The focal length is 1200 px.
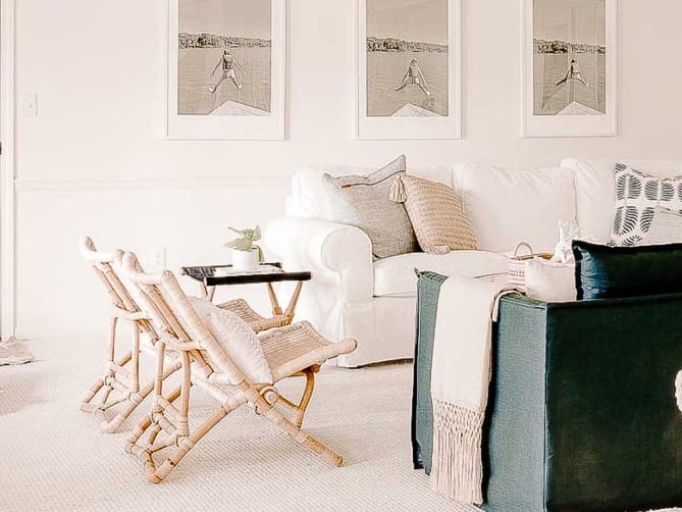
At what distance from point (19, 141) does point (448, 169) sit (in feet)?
7.69

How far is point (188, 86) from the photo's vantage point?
6.89m

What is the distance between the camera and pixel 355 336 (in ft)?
19.0

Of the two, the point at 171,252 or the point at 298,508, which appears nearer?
the point at 298,508

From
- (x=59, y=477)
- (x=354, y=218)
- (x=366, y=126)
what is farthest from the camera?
(x=366, y=126)

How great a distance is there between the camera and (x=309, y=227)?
19.8 ft

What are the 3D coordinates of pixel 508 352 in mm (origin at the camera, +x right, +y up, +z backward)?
(488, -281, -3478)

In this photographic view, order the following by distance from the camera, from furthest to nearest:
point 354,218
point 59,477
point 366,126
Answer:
point 366,126, point 354,218, point 59,477

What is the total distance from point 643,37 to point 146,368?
4.12 m

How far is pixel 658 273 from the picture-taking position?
3.46 m

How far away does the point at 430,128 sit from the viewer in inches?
293

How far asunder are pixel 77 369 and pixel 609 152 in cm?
388

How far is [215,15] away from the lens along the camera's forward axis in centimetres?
693

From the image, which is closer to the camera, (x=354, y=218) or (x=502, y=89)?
(x=354, y=218)

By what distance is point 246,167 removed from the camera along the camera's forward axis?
23.2 ft

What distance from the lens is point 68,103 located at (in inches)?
265

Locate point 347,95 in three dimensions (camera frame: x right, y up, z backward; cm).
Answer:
(4, 97, -726)

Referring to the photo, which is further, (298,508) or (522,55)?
(522,55)

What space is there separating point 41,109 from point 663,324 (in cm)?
426

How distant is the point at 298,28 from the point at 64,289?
2.02 m

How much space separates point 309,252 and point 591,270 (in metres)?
2.69

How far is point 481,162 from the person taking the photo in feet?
24.9

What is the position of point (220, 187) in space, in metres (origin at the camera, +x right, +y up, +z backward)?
(-0.69, 0.40, -7.01)
